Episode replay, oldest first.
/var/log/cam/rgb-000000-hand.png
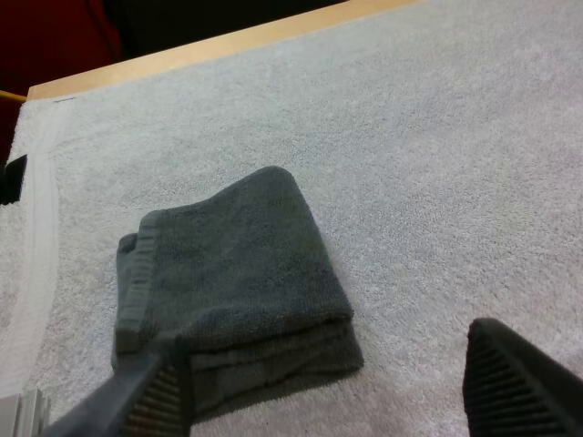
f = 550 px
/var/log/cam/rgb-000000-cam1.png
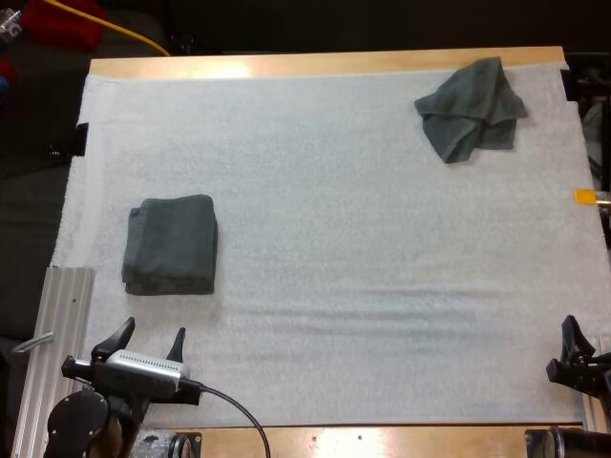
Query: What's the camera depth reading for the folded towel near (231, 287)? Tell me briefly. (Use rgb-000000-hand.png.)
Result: Depth: 13.6 in.
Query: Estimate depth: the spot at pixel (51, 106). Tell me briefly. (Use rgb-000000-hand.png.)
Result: 24.8 in or so.
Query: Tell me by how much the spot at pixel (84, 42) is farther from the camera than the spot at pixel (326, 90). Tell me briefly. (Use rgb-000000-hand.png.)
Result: The gap is 18.8 in.
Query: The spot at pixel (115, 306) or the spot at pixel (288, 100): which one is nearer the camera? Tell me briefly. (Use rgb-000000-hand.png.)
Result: Should be the spot at pixel (115, 306).
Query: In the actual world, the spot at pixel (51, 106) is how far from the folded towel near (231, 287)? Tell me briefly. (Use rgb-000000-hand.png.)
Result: The distance is about 16.2 in.
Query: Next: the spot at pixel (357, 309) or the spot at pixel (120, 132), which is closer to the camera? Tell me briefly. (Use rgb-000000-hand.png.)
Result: The spot at pixel (357, 309) is closer.
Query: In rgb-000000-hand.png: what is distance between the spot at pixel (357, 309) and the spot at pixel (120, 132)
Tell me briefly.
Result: Somewhere around 13.2 in.
